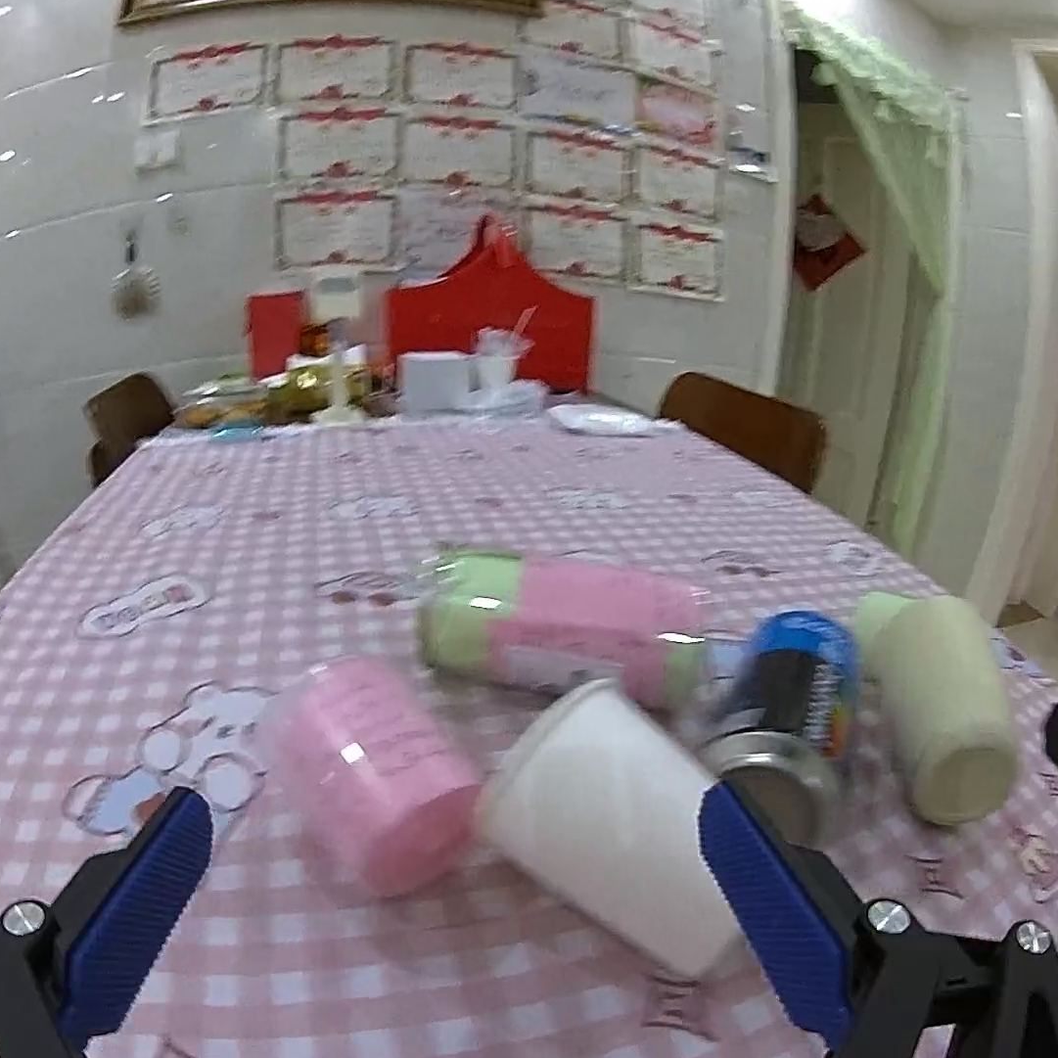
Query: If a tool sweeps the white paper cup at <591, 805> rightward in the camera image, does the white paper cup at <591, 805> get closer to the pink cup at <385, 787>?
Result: no
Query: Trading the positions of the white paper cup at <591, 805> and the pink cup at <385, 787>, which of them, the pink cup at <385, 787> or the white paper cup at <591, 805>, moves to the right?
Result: the pink cup
